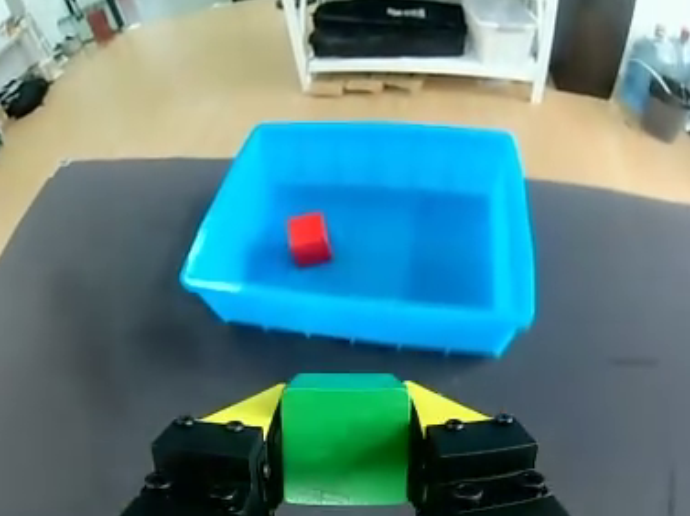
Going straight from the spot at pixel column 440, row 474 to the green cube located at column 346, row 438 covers 31 mm.
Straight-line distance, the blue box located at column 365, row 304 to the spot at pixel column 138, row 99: 2439 mm.
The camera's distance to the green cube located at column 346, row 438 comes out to 100 mm.
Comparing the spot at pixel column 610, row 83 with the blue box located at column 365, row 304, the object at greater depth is the spot at pixel column 610, row 83.
